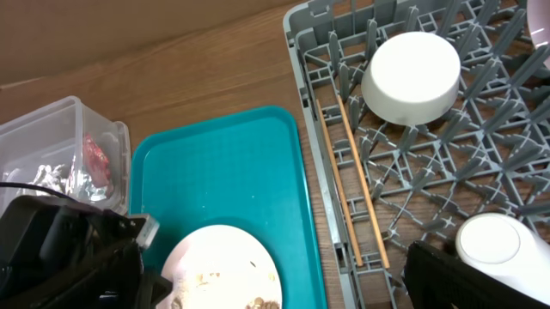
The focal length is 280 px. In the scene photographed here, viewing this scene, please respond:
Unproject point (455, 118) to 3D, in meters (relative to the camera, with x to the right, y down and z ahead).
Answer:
(0.219, -0.043, 0.332)

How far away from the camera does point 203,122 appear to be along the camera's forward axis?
1.595ft

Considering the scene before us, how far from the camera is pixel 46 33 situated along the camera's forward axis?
0.572 meters

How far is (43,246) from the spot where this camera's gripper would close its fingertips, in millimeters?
252

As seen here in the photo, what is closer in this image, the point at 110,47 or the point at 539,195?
the point at 539,195

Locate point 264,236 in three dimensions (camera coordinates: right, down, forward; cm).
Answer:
(-1.2, 12.0, 40.3)

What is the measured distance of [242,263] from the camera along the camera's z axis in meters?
0.389

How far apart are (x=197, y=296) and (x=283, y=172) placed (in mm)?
216

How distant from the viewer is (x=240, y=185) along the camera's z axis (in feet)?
1.446

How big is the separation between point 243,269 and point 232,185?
12.7cm

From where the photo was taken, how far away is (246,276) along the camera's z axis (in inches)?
15.03

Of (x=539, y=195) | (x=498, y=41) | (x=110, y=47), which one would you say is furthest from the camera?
(x=110, y=47)

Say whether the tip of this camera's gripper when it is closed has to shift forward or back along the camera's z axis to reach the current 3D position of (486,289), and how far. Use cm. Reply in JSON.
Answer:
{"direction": "back", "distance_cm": 3.3}

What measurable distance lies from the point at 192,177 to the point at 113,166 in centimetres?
16.1

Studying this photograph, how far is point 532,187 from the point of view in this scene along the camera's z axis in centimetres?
32.9

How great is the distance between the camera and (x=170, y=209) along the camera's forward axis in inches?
18.20

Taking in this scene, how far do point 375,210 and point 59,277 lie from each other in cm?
36.2

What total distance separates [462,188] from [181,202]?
408 millimetres

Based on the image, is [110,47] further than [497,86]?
Yes

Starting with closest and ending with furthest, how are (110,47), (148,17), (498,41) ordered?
(498,41) → (148,17) → (110,47)

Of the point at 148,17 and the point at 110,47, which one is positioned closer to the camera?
the point at 148,17

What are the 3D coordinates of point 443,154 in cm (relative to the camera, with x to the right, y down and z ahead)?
(22.4, 0.2, 36.5)

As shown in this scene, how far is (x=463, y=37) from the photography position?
1.189ft

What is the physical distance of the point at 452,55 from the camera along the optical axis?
1.047ft

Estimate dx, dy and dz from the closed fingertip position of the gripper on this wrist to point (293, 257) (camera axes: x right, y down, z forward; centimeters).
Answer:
(2.9, 10.7, 28.7)

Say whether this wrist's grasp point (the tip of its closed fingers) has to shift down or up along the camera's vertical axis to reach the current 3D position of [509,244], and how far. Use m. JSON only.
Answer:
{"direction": "down", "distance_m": 0.041}

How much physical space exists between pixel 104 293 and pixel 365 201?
32.7 centimetres
